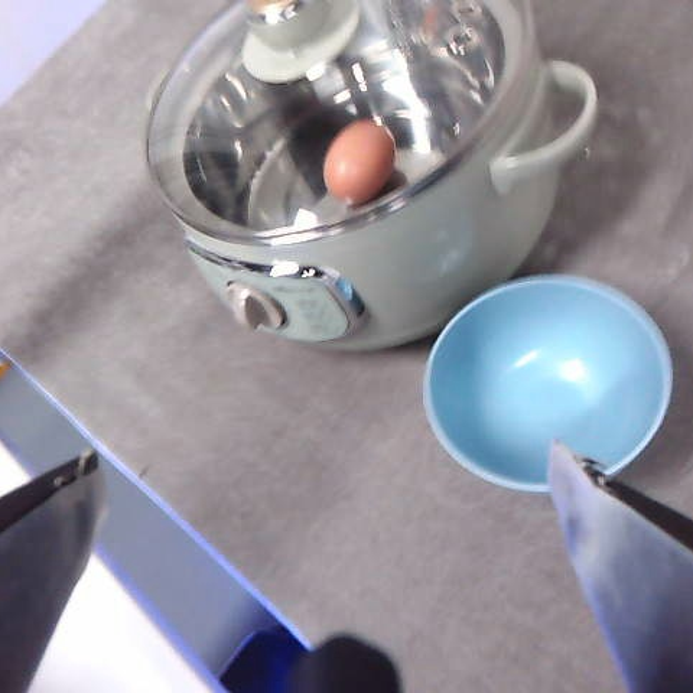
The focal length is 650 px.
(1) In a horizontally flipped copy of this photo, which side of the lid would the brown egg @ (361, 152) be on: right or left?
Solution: left
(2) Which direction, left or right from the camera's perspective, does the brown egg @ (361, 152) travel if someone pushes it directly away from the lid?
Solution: right
